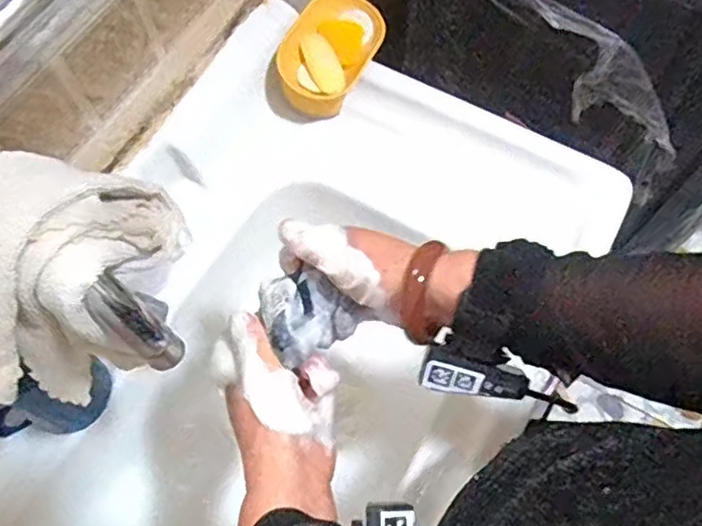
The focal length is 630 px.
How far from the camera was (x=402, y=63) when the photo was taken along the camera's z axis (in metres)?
0.971

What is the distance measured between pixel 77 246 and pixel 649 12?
26.56 inches

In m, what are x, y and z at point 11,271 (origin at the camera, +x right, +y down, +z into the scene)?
(-0.163, 0.004, 0.300)

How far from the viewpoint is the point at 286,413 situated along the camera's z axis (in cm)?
38.2

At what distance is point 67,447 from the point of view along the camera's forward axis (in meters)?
0.598

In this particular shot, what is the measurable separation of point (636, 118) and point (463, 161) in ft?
0.832

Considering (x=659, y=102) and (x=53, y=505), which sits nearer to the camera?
(x=53, y=505)

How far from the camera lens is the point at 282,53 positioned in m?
0.694

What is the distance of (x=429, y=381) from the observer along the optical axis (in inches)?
16.58

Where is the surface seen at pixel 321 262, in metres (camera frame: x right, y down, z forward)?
(-0.020, 0.000, 0.425)

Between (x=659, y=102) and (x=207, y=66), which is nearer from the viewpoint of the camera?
(x=207, y=66)

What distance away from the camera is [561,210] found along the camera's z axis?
692 millimetres

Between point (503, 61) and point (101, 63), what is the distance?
21.13 inches

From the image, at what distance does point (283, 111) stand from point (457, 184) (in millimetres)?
217

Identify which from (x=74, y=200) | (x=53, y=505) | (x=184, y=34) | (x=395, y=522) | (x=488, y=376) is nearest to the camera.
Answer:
(x=74, y=200)

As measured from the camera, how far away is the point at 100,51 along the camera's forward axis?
0.542 meters

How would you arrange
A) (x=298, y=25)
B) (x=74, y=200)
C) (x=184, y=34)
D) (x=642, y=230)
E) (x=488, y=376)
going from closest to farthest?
(x=74, y=200) → (x=488, y=376) → (x=184, y=34) → (x=298, y=25) → (x=642, y=230)

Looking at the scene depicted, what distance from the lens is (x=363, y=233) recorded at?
0.432 meters

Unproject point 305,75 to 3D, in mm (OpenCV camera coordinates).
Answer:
(-51, -206, 689)

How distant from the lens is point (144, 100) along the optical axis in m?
0.626

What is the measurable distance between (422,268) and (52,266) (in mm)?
221

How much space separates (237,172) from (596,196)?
0.392 m

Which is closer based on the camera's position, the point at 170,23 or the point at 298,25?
the point at 170,23
